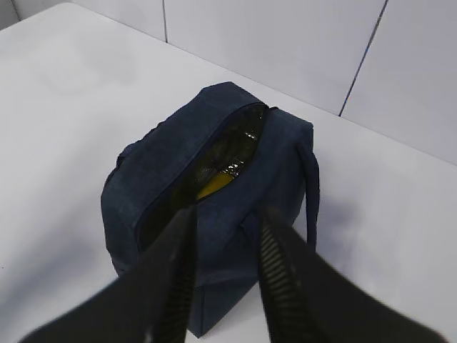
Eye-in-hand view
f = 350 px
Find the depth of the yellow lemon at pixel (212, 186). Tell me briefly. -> Around 0.321 meters.
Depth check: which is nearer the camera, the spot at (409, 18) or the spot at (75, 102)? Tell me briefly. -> Going with the spot at (409, 18).
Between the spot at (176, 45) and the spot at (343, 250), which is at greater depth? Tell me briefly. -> The spot at (176, 45) sits farther back.
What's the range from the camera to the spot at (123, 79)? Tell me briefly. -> Close to 0.679 meters.
